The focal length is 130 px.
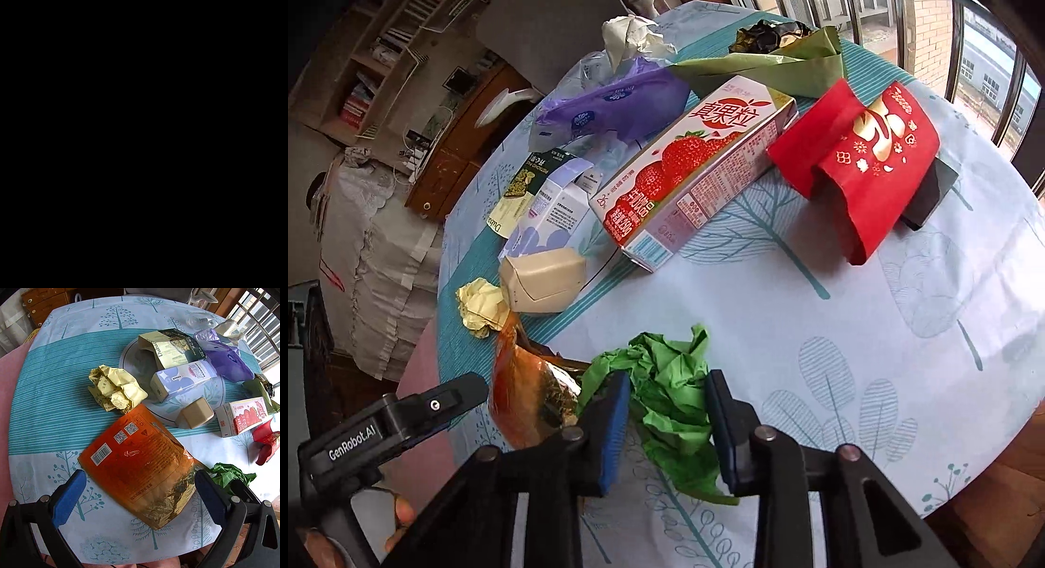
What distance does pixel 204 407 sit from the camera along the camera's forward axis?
14.1 cm

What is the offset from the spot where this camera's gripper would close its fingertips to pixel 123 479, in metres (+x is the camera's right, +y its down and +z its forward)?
(-0.020, 0.024, 0.028)

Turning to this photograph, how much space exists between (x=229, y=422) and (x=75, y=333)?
341 mm

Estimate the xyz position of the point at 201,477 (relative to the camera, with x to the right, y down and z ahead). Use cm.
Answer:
(5.1, 4.0, 9.6)

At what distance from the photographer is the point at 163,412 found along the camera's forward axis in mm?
193

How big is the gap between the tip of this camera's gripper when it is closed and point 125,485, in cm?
4.5

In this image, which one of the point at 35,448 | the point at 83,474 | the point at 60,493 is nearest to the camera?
the point at 60,493

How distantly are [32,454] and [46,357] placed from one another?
0.614ft

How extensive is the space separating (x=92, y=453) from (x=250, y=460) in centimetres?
30.1

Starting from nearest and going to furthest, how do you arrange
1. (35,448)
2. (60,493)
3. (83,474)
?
(60,493), (83,474), (35,448)

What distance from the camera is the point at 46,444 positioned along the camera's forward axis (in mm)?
162

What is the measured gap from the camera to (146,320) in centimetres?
23.2

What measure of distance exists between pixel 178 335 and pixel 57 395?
0.232m

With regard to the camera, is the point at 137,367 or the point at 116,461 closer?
the point at 116,461

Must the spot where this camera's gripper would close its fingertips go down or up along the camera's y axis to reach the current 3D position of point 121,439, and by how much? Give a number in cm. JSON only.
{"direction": "up", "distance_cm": 2.5}

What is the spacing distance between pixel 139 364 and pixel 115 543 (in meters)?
0.294

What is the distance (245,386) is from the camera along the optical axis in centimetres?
22.7

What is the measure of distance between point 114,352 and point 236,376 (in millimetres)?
239

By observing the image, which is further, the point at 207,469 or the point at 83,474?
the point at 207,469

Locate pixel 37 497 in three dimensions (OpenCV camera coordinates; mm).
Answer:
(-166, 110, 142)

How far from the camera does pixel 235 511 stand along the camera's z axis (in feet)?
0.160

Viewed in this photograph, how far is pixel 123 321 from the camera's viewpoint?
224 millimetres

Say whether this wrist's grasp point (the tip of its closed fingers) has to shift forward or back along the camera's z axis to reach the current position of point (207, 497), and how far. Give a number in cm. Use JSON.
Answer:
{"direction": "back", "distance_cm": 4.7}

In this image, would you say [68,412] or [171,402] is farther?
[171,402]

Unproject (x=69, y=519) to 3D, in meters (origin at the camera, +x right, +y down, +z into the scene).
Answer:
(-0.107, 0.138, 0.145)

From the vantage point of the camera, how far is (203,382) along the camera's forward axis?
7.35 inches

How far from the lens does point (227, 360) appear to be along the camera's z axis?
18.4 cm
